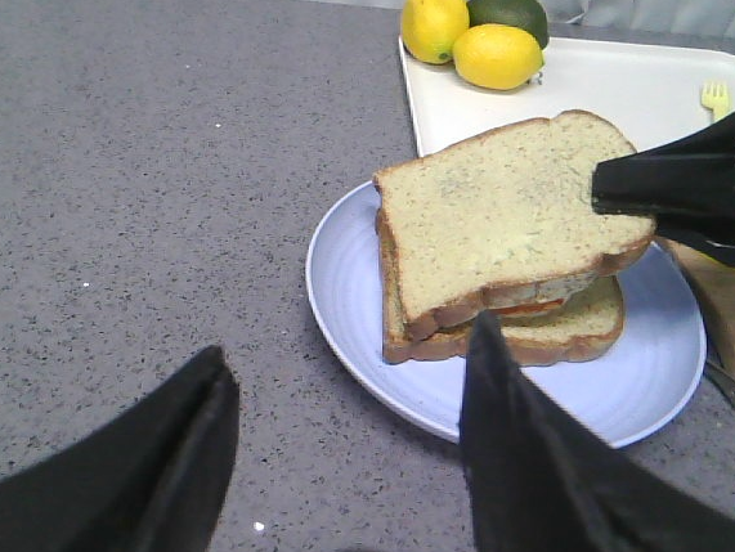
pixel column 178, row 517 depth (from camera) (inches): 3.4
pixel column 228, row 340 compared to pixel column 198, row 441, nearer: pixel column 198, row 441
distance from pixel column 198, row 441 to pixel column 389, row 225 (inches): 10.8
